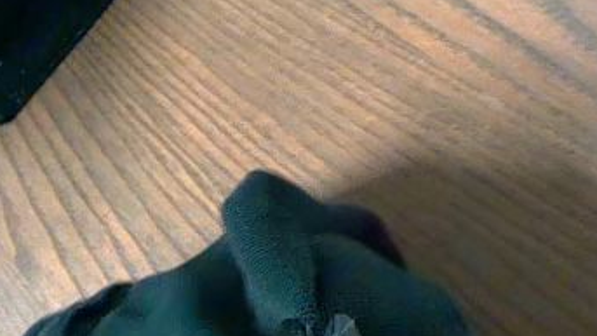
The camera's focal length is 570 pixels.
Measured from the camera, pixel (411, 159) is 21.5 cm away.
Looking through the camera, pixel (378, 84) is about 23.1 cm away.
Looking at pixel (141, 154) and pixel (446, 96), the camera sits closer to pixel (446, 96).
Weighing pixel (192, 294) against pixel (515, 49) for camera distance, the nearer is pixel (192, 294).
